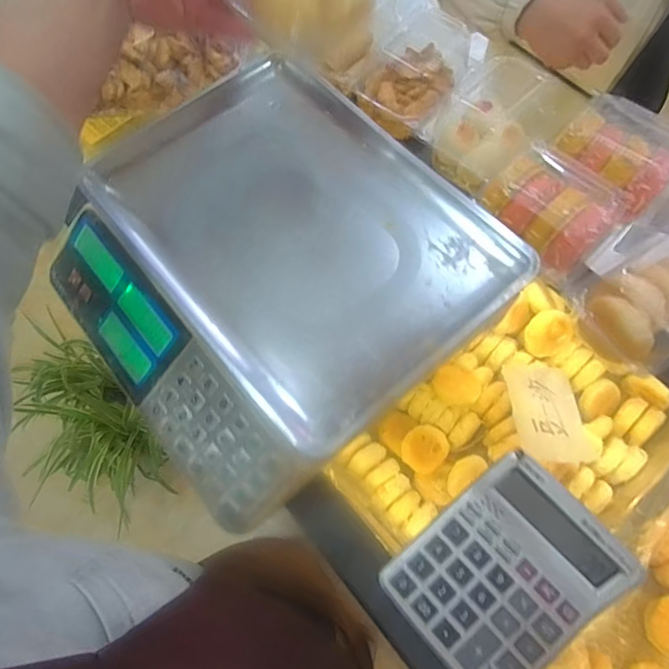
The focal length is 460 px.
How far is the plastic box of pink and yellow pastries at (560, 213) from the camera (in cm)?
47.0
